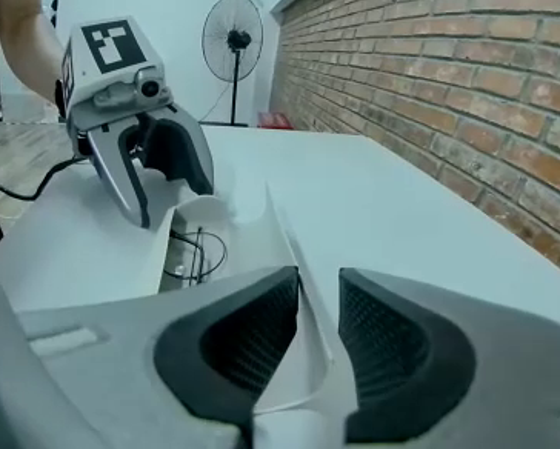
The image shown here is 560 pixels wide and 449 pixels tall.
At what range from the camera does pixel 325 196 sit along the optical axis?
0.318 metres

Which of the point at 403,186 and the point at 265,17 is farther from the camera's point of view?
the point at 265,17

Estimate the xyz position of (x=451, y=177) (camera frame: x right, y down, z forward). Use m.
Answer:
(0.384, -0.087, 0.430)

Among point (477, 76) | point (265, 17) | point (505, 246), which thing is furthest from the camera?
point (265, 17)

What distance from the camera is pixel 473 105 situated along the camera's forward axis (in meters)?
0.333

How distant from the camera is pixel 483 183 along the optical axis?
35.4 centimetres

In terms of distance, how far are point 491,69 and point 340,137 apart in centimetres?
38.8

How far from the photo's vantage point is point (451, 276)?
0.205 metres

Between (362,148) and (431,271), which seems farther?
(362,148)

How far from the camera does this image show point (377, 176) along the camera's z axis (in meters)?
0.383

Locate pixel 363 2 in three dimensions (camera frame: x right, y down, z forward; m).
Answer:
(0.306, -0.856, 0.595)

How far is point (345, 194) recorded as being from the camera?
32.6cm

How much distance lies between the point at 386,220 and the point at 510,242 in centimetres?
19.1

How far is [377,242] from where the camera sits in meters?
0.246

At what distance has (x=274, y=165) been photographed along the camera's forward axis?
0.383m

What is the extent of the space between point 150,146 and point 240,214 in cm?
12.5

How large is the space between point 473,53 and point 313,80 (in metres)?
1.033

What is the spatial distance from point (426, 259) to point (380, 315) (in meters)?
0.185

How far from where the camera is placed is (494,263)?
0.699 ft

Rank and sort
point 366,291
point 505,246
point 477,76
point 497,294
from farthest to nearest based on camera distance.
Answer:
point 477,76
point 505,246
point 497,294
point 366,291

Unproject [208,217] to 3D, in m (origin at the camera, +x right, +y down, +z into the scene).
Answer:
(-0.071, -0.005, 0.236)

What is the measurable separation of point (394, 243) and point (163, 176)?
11.21 inches

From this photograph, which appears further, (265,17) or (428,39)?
(265,17)
